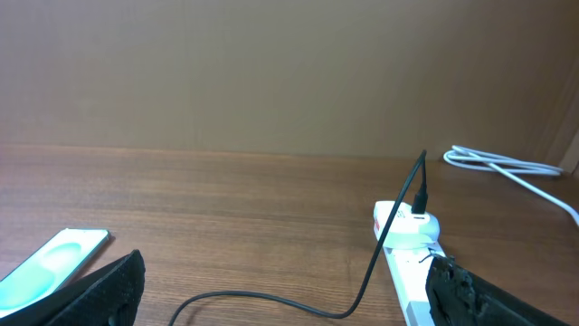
Along the approach vector, what's the offset from the TCP to the phone in cm? Answer: about 17 cm
Compute the lateral displacement of the phone from the center of the fingertips. (Unit: cm) Answer: left by 27 cm
